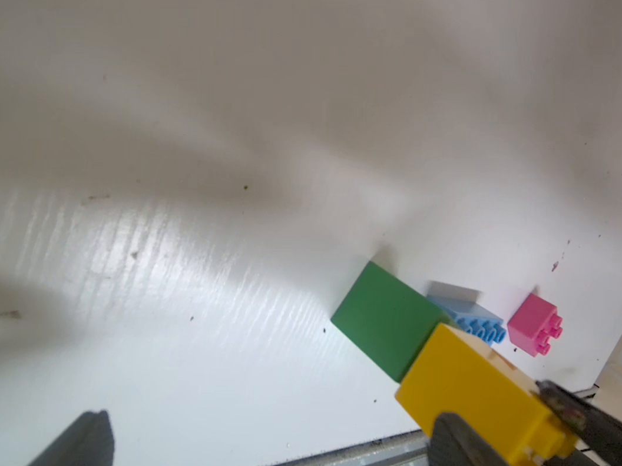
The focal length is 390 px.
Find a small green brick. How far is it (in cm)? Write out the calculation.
Position in the image: (388, 320)
Edges: (361, 349), (412, 288)
Apparent size = √((412 - 361)² + (349 - 288)²) = 80 px
True size ≈ 3.2 cm
Depth = focal length × true size / apparent size = 390 × 3.2 / 80 = 15.6 cm
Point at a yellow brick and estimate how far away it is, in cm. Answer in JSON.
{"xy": [459, 379], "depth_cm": 13.8}
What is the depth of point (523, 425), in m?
0.124
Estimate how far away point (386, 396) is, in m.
0.229
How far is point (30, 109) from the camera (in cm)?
8.6
